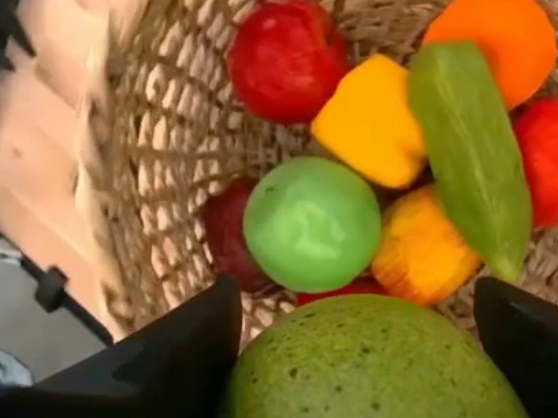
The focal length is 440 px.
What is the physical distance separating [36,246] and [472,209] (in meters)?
0.497

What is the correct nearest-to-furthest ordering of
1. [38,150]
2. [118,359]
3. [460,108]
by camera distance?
[118,359], [460,108], [38,150]

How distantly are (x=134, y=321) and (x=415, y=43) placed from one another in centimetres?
25.8

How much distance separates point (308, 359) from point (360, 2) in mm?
291

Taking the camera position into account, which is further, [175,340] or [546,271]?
[546,271]

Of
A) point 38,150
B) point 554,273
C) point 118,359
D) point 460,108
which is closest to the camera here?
point 118,359

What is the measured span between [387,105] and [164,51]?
0.422ft

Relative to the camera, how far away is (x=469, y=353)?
7.7cm

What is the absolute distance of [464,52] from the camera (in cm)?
21.3

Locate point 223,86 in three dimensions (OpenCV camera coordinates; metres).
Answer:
(-0.040, -0.092, 0.340)

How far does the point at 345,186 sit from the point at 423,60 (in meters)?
0.079

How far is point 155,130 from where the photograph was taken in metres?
0.275

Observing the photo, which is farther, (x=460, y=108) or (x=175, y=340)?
(x=460, y=108)

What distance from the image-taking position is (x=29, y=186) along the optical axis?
52.2 cm

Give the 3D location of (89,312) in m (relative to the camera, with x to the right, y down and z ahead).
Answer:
(-0.214, 0.118, 0.525)

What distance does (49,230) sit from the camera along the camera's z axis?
52.3 cm

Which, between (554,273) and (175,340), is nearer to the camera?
(175,340)

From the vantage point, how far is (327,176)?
253mm

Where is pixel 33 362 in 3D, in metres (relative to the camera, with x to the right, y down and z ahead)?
(-1.019, 0.645, 1.939)

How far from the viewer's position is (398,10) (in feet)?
0.986

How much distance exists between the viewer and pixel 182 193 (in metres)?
0.325

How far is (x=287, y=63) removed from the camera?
0.273 metres

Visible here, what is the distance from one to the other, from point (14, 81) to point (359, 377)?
0.542 metres
